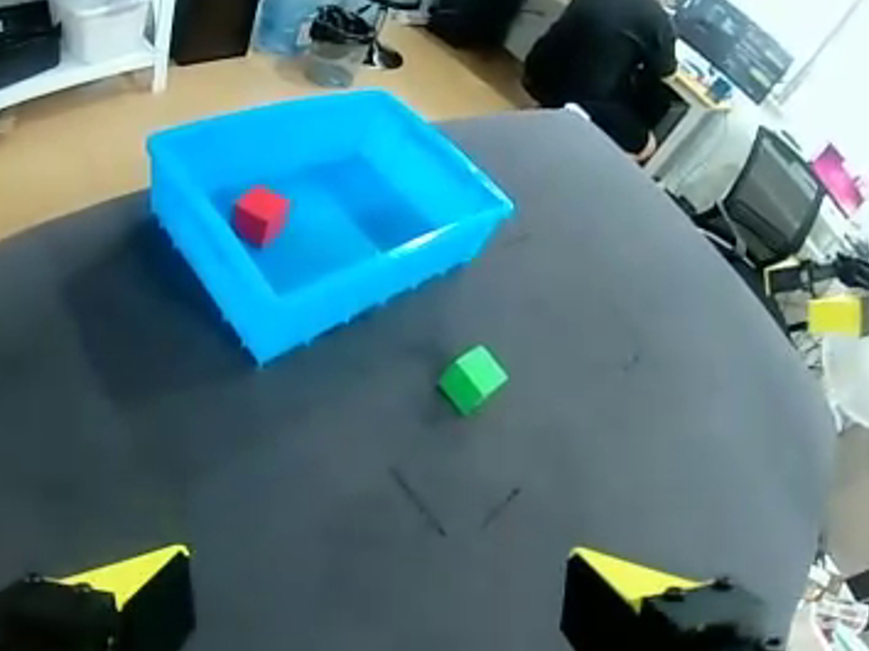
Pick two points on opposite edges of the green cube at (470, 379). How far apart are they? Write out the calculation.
Real size: about 4.3 cm
Edges: (445, 401), (494, 360)
Size in pixels = sqrt((494 - 445)^2 + (401 - 360)^2) = 64 px
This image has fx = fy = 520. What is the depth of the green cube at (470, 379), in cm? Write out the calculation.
Distance from the camera = focal length * real size / size in pixels = 520 * 4.3 / 64 = 34.9 cm
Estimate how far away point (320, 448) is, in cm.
30.5
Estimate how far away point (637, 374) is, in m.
0.436
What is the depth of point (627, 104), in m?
1.714
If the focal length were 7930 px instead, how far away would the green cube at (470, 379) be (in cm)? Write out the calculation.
Distance from the camera = focal length * real size / size in pixels = 7930 * 4.3 / 64 = 532.8 cm
